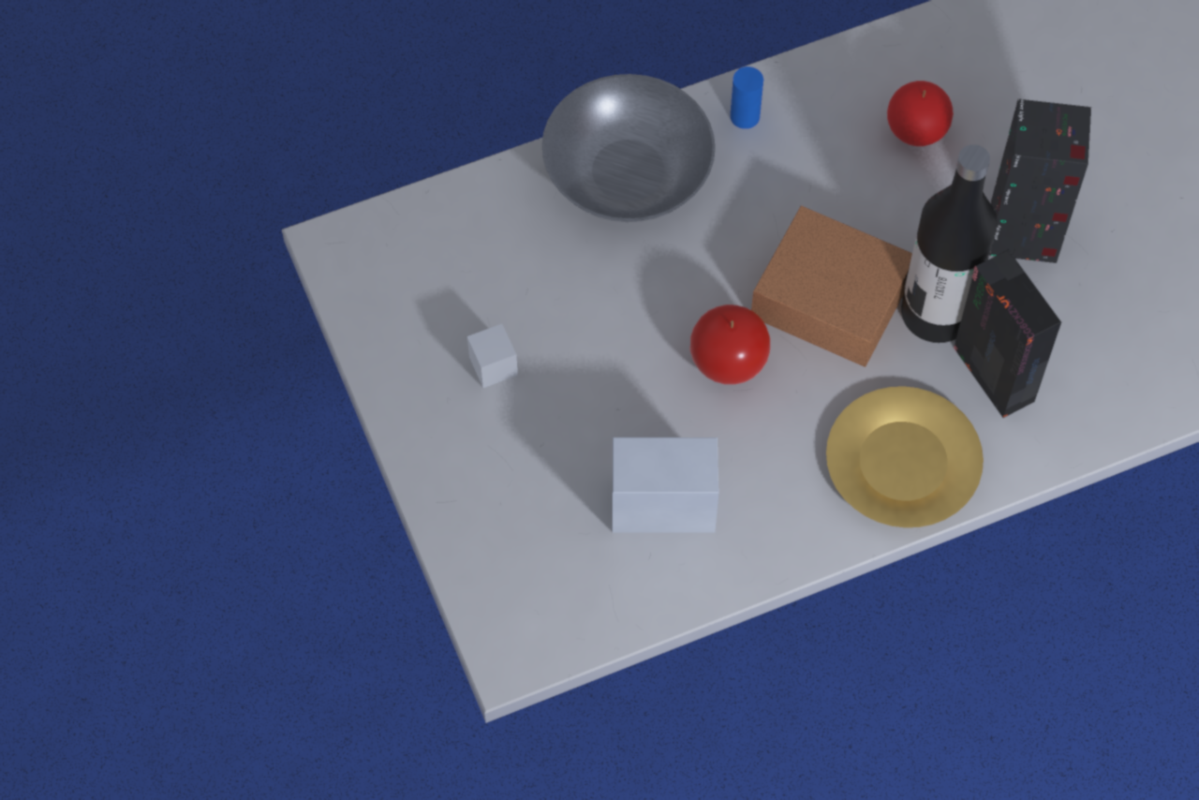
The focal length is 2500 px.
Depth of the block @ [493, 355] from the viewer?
~2.57m.

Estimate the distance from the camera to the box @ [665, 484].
~2.45m.

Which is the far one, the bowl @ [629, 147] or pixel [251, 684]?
Pixel [251, 684].

